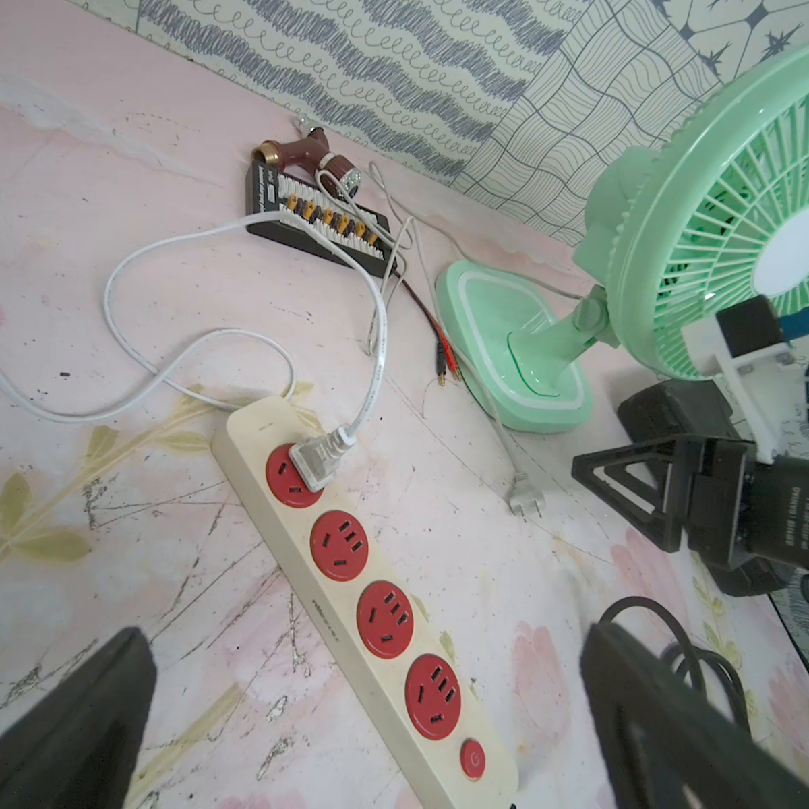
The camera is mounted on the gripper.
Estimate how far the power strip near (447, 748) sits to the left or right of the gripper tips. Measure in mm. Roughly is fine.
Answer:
Measured left/right from the fingertips, the power strip near (447, 748) sits 41 millimeters to the right.
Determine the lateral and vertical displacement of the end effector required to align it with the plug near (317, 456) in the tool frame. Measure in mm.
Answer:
Aligning the claw with the plug near (317, 456) in gripper coordinates takes 29 millimeters to the left and 53 millimeters down.
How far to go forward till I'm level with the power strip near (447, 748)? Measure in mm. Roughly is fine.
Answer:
The approach depth from the fingertips to the power strip near (447, 748) is about 72 millimeters.
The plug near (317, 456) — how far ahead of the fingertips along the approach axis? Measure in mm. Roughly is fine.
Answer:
Along where the gripper points, the separation between its tips and the plug near (317, 456) is 146 millimeters.
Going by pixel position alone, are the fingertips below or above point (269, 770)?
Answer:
In the frame, the fingertips are above point (269, 770).
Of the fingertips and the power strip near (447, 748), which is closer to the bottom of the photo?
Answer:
The power strip near (447, 748) is closer to the bottom edge than the fingertips.
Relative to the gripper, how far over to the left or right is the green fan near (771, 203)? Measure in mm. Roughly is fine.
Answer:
The lateral move that lines the hand up with the green fan near (771, 203) is 243 millimeters to the right.
